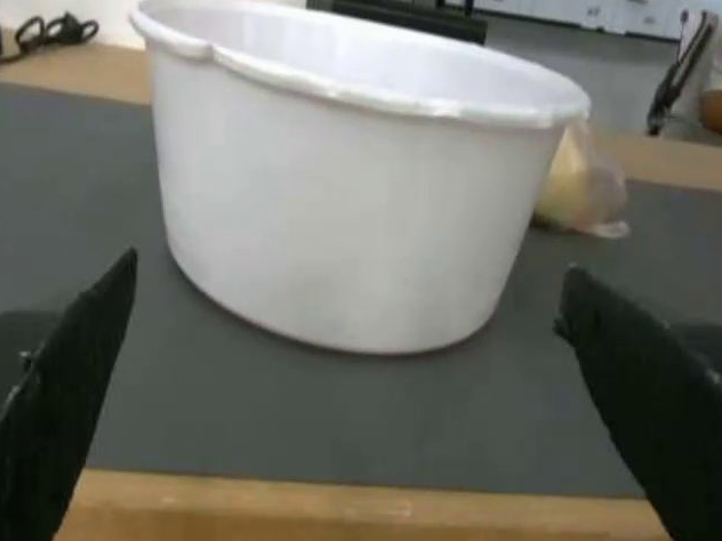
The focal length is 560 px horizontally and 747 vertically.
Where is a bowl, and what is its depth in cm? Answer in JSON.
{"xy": [351, 182], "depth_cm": 20.4}
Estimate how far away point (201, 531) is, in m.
0.179
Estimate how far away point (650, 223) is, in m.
0.470
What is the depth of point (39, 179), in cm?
34.0
